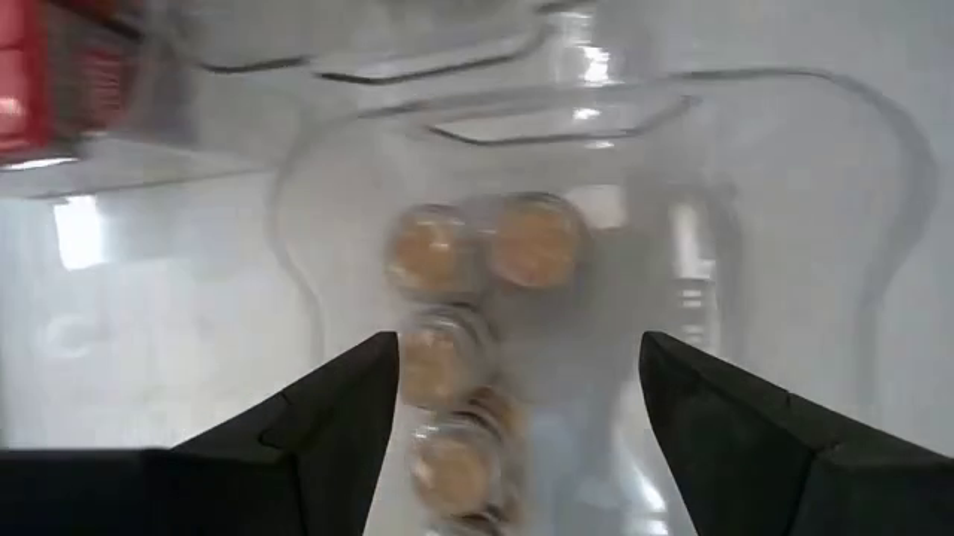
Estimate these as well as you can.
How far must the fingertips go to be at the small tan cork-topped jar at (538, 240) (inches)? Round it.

3 inches

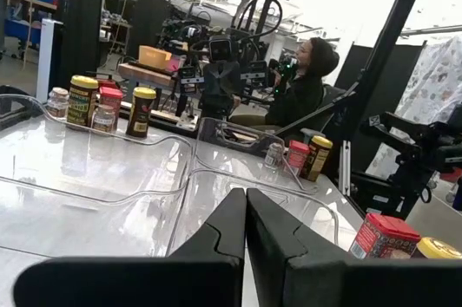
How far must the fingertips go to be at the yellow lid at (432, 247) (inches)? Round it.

12 inches

